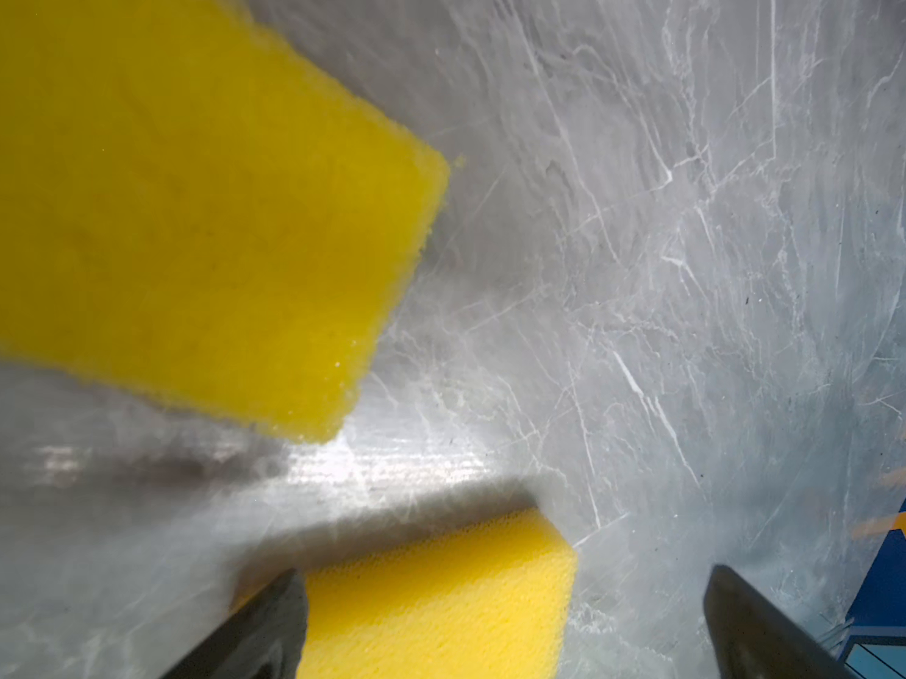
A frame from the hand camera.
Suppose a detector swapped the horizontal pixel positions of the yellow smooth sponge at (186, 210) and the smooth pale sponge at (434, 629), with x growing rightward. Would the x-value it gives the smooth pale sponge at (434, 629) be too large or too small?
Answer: Too small
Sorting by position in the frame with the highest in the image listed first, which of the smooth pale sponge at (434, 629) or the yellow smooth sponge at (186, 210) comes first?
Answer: The yellow smooth sponge
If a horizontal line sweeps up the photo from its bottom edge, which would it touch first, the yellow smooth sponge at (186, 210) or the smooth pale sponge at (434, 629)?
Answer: The smooth pale sponge
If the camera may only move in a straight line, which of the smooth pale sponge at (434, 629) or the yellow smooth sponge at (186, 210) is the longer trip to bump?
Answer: The smooth pale sponge
